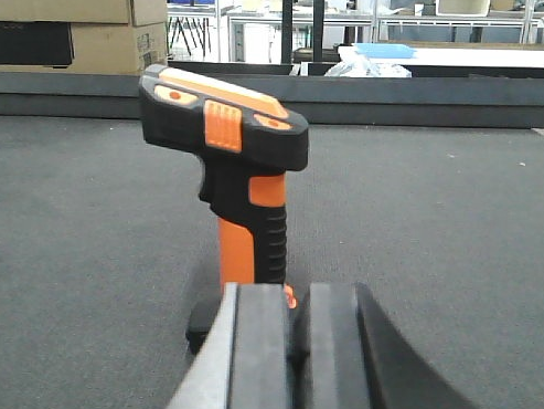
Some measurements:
Depth of point (x=486, y=263) from the viewer (centimeters)? About 49.0 centimetres
Looking at this photo, is point (x=510, y=388) or point (x=105, y=123) farther from where the picture was taken? Point (x=105, y=123)
Estimate depth: point (x=61, y=21). Answer in centimeters. About 96.4 centimetres
